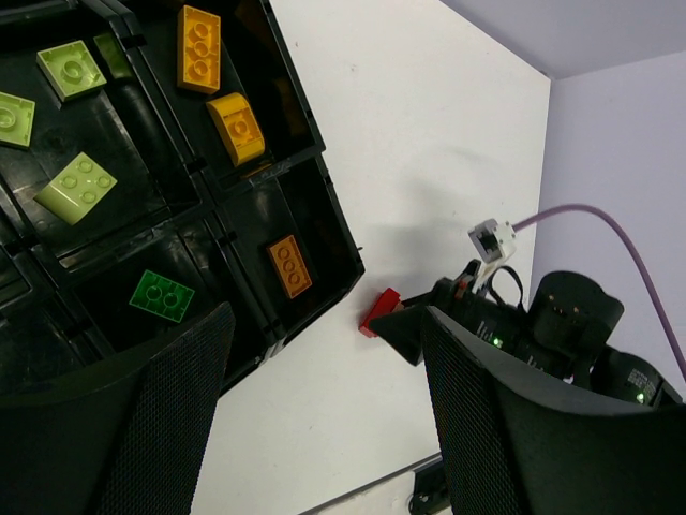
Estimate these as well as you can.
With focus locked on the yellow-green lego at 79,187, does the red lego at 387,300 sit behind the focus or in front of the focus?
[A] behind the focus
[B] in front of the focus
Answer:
A
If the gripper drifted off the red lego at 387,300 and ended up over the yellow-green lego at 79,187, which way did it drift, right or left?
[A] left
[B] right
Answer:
A
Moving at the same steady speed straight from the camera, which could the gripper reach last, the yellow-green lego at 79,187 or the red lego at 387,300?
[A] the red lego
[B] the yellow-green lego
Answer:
A
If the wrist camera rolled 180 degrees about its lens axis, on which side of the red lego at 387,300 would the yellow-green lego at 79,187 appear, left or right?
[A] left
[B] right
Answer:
B
